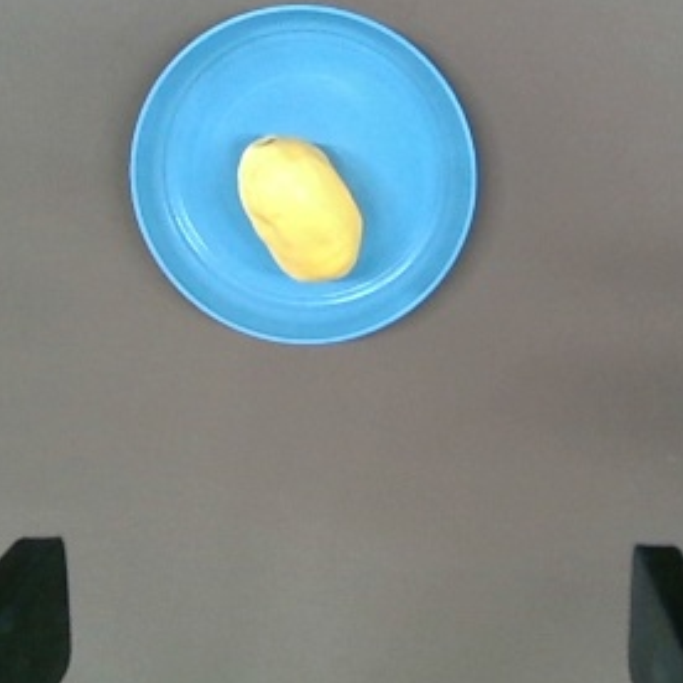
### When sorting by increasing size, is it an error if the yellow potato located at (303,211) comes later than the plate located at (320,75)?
yes

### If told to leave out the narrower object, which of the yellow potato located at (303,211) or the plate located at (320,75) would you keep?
the plate

